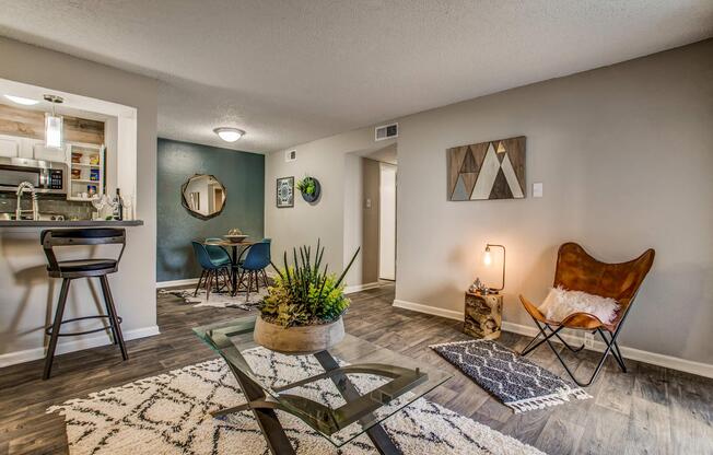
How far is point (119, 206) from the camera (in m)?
3.045
